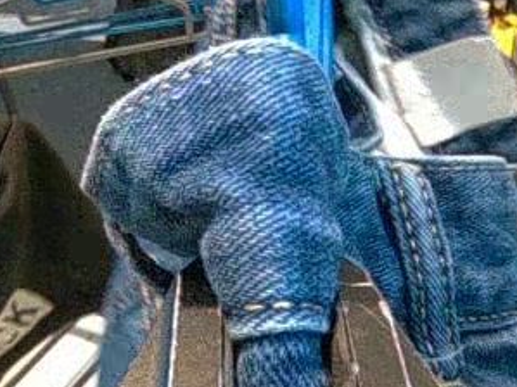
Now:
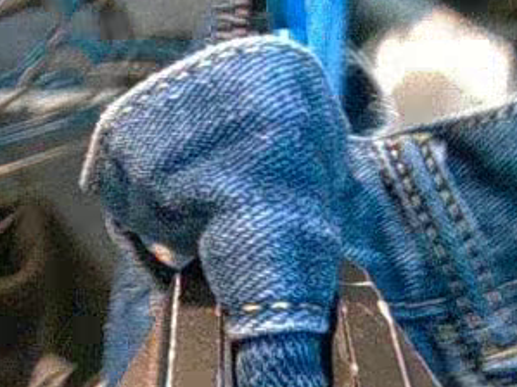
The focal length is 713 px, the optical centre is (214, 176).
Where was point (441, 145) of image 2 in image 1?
moved
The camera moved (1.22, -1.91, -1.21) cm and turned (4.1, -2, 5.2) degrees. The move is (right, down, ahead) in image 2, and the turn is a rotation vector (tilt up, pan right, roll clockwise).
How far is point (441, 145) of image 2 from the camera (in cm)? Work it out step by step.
Match in image 1: it moved, so can't triangulate
Depth ≈ 13.2 cm
